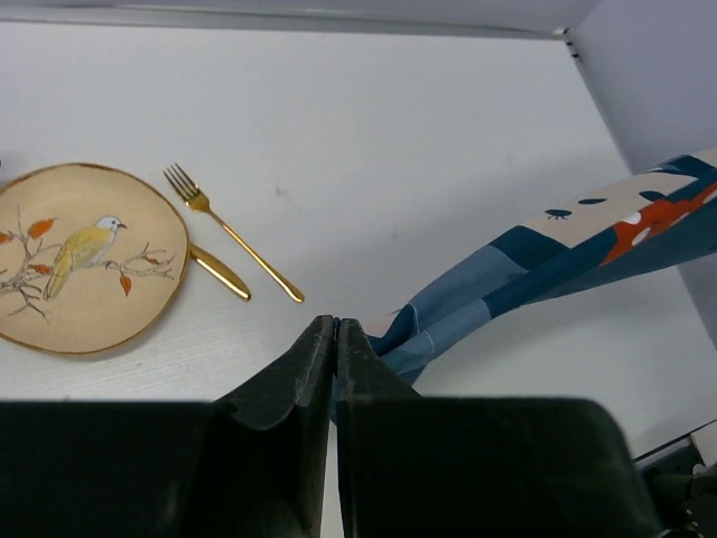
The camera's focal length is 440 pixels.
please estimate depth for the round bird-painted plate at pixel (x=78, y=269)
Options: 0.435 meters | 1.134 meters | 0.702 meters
0.435 meters
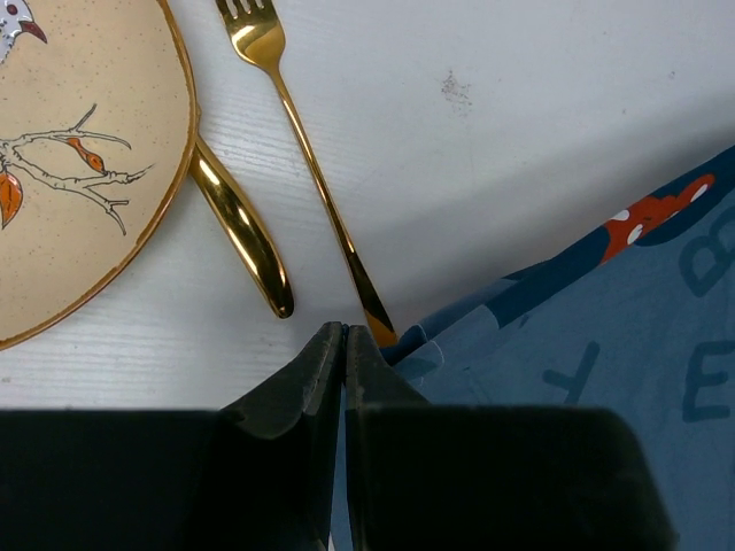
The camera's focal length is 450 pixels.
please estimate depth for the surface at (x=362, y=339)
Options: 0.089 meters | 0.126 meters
0.126 meters
